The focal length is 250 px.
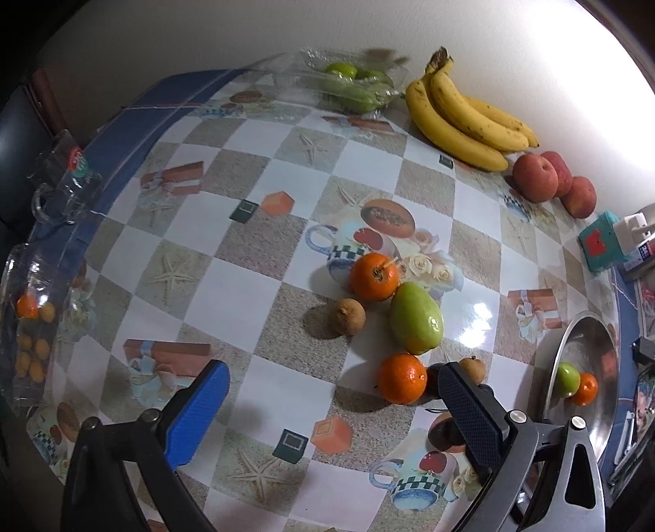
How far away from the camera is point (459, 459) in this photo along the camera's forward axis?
16.2cm

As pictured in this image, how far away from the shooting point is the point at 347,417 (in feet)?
0.560

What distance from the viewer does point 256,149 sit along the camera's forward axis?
244 mm

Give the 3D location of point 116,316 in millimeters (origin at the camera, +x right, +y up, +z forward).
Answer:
(-206, -27, 174)

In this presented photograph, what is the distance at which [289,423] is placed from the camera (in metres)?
0.165

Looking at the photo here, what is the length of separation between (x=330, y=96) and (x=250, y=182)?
186 millimetres

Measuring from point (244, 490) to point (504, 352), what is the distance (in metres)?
0.261

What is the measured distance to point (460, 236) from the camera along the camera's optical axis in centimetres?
23.1

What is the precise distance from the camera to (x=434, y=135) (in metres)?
0.260

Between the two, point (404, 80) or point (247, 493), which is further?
point (404, 80)

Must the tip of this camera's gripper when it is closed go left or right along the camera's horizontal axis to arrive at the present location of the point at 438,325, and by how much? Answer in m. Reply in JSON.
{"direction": "right", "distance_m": 0.076}

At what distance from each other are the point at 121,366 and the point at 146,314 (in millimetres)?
57

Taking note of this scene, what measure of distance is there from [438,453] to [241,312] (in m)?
0.201

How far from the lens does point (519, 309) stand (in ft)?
0.695

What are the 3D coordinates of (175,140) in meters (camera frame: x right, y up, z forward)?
(-0.206, 0.195, 0.242)

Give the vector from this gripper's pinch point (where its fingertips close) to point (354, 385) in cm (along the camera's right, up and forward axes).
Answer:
(1.8, -3.9, 4.9)

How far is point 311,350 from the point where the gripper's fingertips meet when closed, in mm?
59

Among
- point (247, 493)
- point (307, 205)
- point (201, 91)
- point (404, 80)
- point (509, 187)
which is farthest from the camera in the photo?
point (201, 91)

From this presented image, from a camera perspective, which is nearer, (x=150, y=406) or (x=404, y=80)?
(x=150, y=406)

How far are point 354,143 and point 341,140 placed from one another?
0.053 feet

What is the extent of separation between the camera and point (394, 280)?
0.181 m

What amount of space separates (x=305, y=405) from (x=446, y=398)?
10.8 cm

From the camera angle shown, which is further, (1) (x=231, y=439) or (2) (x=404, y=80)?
(2) (x=404, y=80)

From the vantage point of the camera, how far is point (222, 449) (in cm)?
15.1

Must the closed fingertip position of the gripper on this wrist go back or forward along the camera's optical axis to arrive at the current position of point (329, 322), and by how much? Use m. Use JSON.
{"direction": "forward", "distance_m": 0.063}

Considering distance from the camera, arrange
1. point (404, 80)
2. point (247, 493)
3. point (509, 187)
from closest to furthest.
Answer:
point (247, 493)
point (404, 80)
point (509, 187)

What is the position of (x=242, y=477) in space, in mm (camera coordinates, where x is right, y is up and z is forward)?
(-69, -147, 146)
